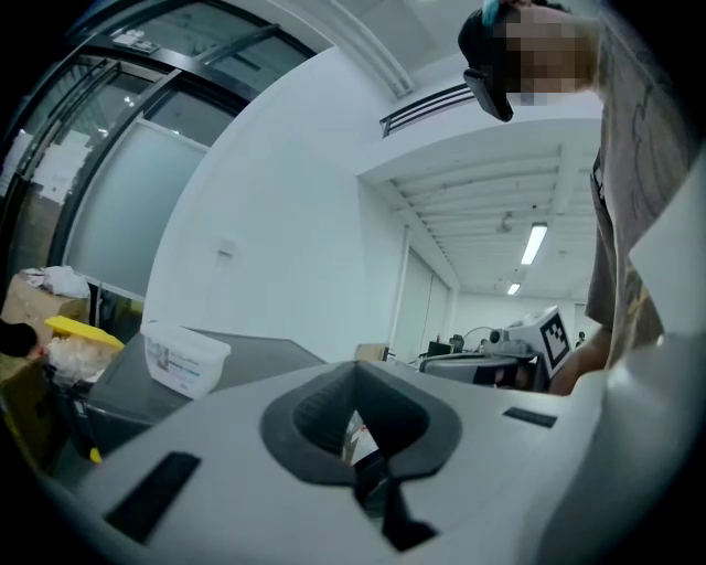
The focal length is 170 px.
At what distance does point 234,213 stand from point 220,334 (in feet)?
2.37

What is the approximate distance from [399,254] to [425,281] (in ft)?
4.33

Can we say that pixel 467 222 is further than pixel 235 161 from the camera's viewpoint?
Yes

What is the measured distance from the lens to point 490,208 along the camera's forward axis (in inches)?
65.67

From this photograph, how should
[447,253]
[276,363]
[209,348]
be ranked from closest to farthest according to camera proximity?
[209,348]
[276,363]
[447,253]

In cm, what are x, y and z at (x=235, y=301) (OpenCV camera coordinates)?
(-71.4, 12.8, 87.8)

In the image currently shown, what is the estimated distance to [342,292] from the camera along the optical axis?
4.847 feet

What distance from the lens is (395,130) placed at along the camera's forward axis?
1.62 m

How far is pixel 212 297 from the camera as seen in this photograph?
78.3cm

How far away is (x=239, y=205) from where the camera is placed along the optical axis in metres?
0.85

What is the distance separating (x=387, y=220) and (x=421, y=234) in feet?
3.21

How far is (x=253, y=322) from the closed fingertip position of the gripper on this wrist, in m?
1.09

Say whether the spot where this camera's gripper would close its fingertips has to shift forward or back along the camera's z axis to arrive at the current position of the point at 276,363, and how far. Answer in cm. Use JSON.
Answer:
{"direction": "forward", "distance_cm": 33.3}

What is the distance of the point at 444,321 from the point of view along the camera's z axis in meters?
4.53

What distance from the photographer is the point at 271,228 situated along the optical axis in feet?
3.33

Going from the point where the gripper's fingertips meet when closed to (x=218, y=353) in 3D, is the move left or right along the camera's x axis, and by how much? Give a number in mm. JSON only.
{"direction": "left", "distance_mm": 238}

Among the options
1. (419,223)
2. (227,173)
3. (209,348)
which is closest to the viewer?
(209,348)

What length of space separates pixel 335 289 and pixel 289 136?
51.96 inches

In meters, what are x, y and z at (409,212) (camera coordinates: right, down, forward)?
(0.797, -0.974, 2.208)

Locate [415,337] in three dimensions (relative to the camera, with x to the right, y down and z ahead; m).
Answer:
(1.164, 1.073, 2.955)

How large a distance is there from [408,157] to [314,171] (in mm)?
813

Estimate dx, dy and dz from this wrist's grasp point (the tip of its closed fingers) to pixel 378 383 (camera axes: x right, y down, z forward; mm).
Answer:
(6, 3, -27)

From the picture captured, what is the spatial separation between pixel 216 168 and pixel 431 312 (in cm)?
414.8

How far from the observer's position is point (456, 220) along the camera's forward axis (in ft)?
7.11

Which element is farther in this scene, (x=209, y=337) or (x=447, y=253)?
(x=447, y=253)

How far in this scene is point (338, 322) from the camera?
1456mm

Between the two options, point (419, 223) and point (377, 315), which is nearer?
point (377, 315)
